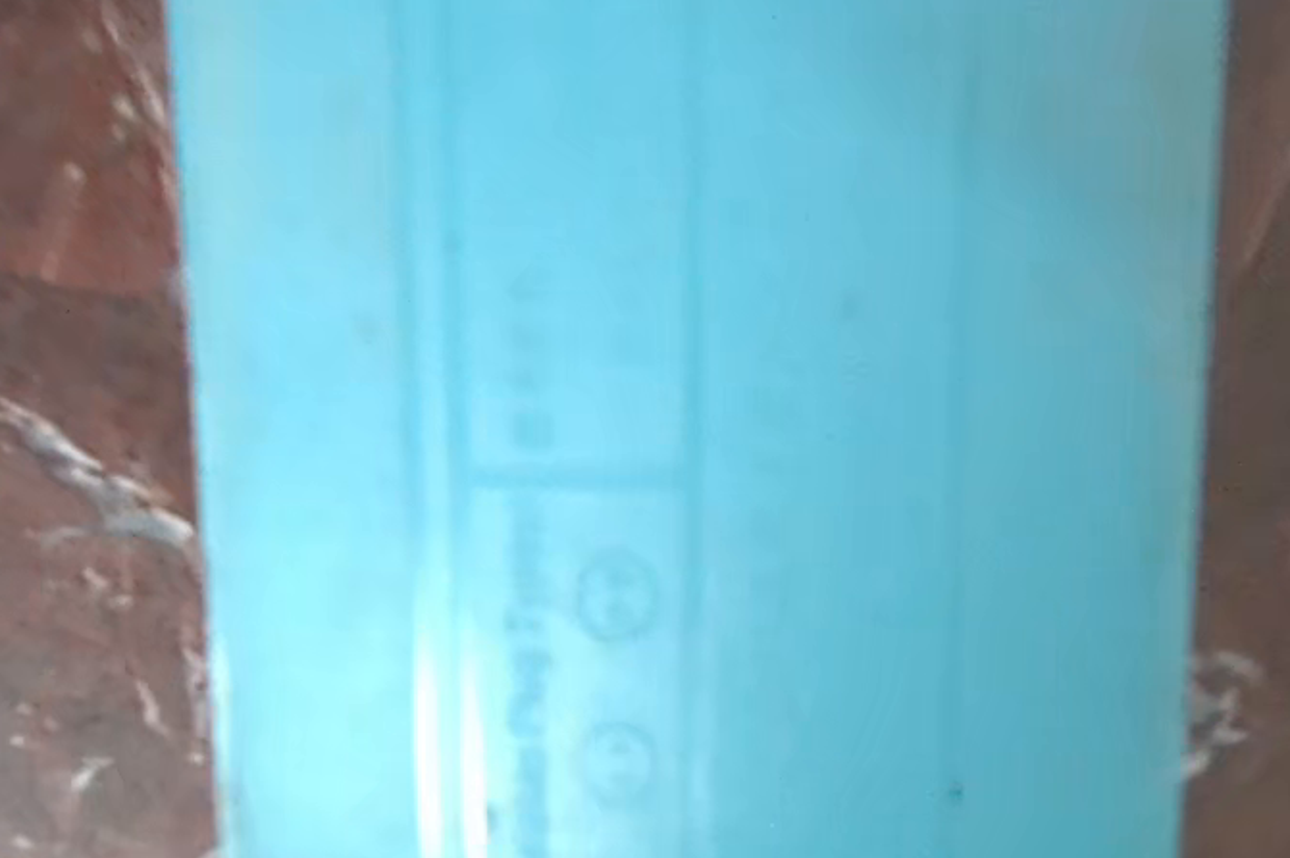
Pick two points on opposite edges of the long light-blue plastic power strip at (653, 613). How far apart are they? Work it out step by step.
True span ≈ 4.9 cm
Edges: (212, 613), (1186, 613)
Span in the image = 1186 − 212 = 974 px
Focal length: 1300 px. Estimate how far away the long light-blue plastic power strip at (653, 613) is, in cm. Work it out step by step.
Distance from the camera = focal length × true span / span in the image = 1300 × 4.9 / 974 = 6.5 cm
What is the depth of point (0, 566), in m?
0.121
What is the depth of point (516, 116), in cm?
6.2
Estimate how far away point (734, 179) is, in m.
0.062
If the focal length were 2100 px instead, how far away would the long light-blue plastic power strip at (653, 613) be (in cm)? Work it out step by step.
Distance from the camera = focal length × true span / span in the image = 2100 × 4.9 / 974 = 10.6 cm
